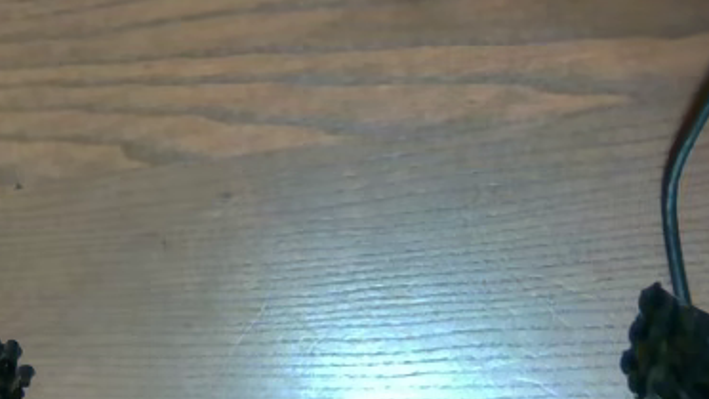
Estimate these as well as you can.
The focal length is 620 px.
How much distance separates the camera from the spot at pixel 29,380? 29.3 cm
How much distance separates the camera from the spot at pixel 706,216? 23.4 cm
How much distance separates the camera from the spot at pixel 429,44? 24.3 cm
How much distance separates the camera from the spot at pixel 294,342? 26.9 cm
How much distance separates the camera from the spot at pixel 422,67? 24.5 cm
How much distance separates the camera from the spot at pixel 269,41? 25.4 cm
